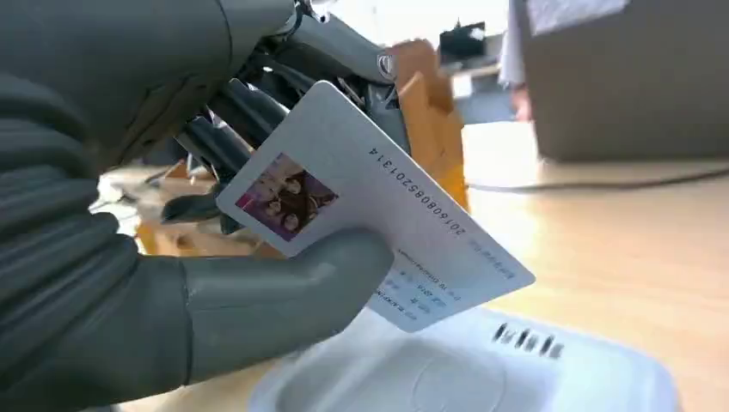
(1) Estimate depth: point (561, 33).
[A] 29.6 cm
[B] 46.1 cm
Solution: [A]
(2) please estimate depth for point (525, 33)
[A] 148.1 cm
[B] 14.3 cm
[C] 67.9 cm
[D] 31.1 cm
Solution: [D]
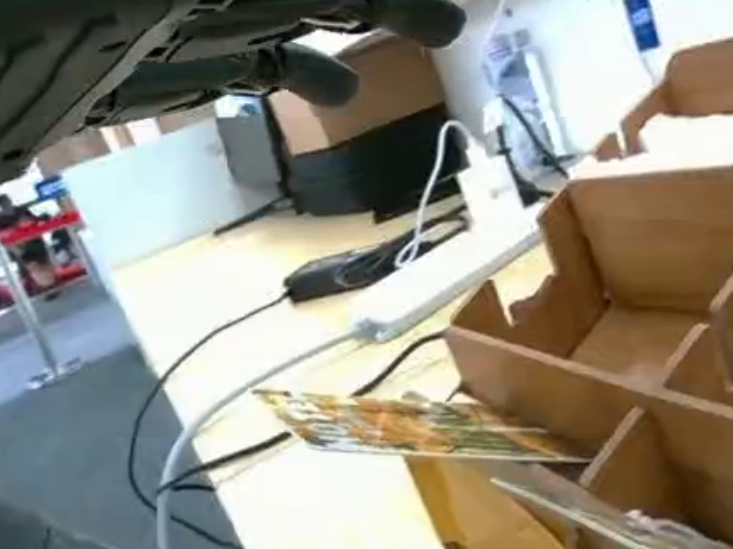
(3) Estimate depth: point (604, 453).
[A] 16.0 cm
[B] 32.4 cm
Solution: [A]
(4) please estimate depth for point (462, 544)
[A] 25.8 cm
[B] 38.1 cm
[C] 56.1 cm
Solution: [A]
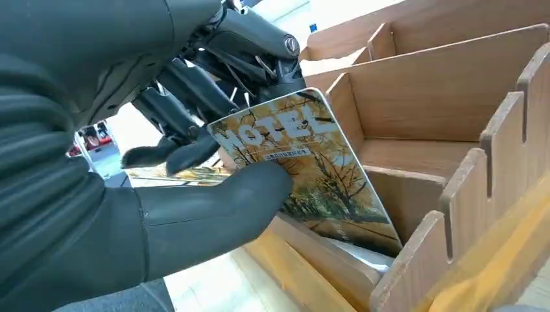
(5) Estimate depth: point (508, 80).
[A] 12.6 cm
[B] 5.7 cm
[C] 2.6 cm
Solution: [A]
